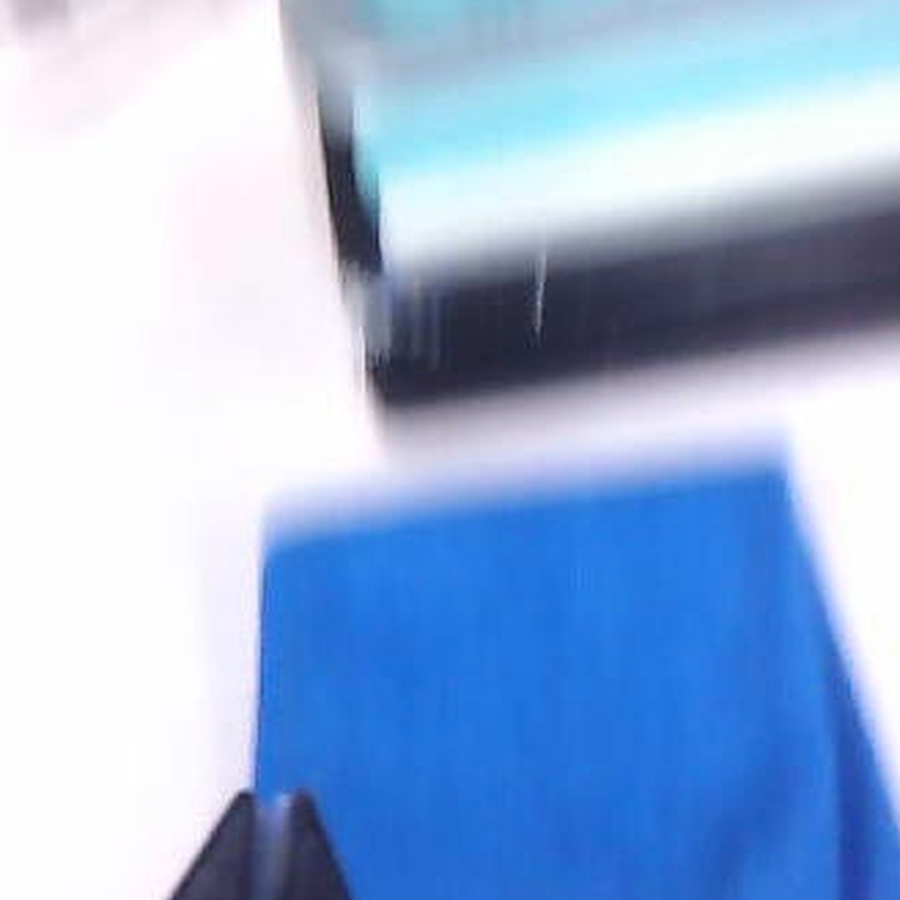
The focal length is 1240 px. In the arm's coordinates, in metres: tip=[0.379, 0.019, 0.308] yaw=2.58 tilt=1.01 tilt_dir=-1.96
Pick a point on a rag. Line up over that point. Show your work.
Rag: pixel (550, 742)
Spot straight below the gripper: (615, 881)
Offset right in the picture ≈ -0.015 m
Offset up in the picture ≈ 0.034 m
Picture right, in the arm's axes = (cos(yaw), sin(yaw)) = (cos(2.58), sin(2.58)) = (-0.846, 0.533)
Picture up, in the arm's axes = (-sin(yaw), cos(yaw)) = (-0.533, -0.846)
Move = offset right × picture right + offset up × picture up = -0.015 × (-0.846, 0.533) + 0.034 × (-0.533, -0.846) = (-0.005, -0.037) m
Goal = tip + move = (0.379, 0.019) + (-0.005, -0.037) = (0.374, -0.018) m
Length of the move = √((-0.005)² + (-0.037)²) = 0.037 m
Lined up to begin with (within 0.02 m)? 0.037 ≥ 0.02, so no
